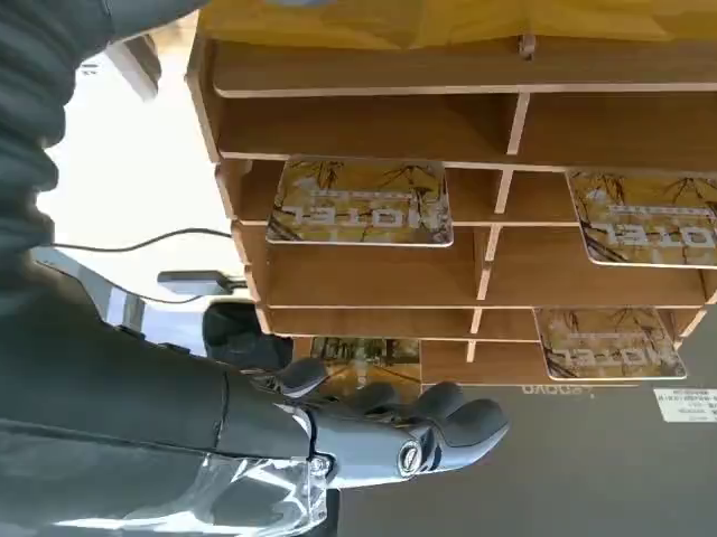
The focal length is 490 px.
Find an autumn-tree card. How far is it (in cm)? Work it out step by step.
Pixel: (604, 344)
Endpoints: (541, 344), (672, 344)
Apparent size = 672 - 541 = 131 px
Actual size ≈ 5.5 cm
Depth = focal length * actual size / apparent size = 490 * 5.5 / 131 = 20.6 cm
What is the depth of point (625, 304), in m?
0.214
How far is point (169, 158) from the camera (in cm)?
30.8
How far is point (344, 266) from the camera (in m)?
0.230
